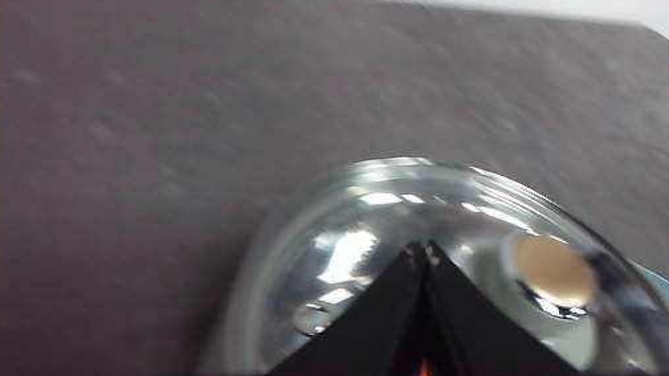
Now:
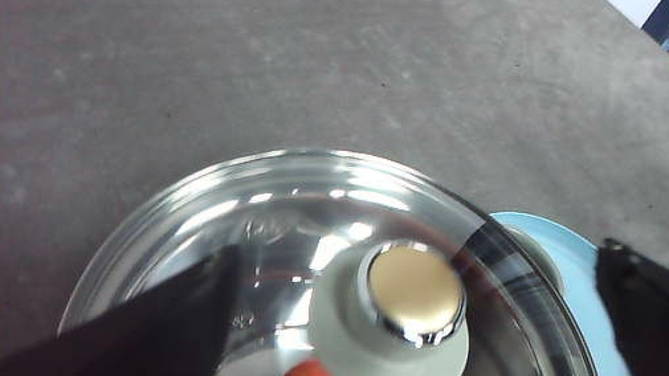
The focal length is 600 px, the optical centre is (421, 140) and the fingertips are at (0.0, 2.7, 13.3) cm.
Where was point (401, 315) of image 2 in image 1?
[541, 289]
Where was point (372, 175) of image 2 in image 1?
[500, 194]
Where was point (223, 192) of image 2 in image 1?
[379, 186]
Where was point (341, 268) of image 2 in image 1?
[480, 253]
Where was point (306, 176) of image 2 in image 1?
[444, 187]
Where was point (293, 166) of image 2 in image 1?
[433, 175]
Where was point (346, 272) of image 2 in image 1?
[486, 255]
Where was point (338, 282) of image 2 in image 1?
[480, 264]
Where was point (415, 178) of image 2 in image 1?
[537, 201]
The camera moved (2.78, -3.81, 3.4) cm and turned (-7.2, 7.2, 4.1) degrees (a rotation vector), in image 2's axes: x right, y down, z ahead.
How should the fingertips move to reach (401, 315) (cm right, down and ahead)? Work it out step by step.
In image 1: (541, 289)
Lens distortion: small
With the camera's turn undone = (541, 289) rotated by (7.2, -7.2, -4.1) degrees = (470, 203)
Shift in y = 203 - 315 = -112 px
Pixels from centre = 203 - 140 = 63 px
Depth = (focal length * move down - pixels from centre * move ahead) / shift = (600 * (-3.81) - 63 * 3.4) / (-112) = (-2286 - 214.2) / (-112) = -2500.2 / (-112) = 22.3 cm
Right of the camera = (x - centre x) * depth / focal length = (401 - 421) * 22.3 / 600 = -0.7 cm
Down from the camera = (y - centre y) * depth / focal length = (315 - 140) * 22.3 / 600 = 6.5 cm
From the fingertips = (right, down, depth) - fingertips = (-0.7, 6.5, 22.3) - (0.0, 2.7, 13.3) = (-0.7, 3.8, 9.0) cm
Is that point where the fingertips would close? no
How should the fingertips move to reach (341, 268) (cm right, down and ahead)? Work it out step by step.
In image 1: (480, 253)
Lens distortion: small
With the camera's turn undone = (480, 253) rotated by (7.2, -7.2, -4.1) degrees = (409, 174)
Shift in y = 174 - 268 = -94 px
Pixels from centre = 174 - 140 = 34 px
Depth = (focal length * move down - pixels from centre * move ahead) / shift = (600 * (-3.81) - 34 * 3.4) / (-94) = (-2286 - 115.6) / (-94) = -2401.6 / (-94) = 25.5 cm
Right of the camera = (x - centre x) * depth / focal length = (341 - 421) * 25.5 / 600 = -3.4 cm
Down from the camera = (y - centre y) * depth / focal length = (268 - 140) * 25.5 / 600 = 5.4 cm
From the fingertips = (right, down, depth) - fingertips = (-3.4, 5.4, 25.5) - (0.0, 2.7, 13.3) = (-3.4, 2.7, 12.2) cm
Is that point where the fingertips would close? no
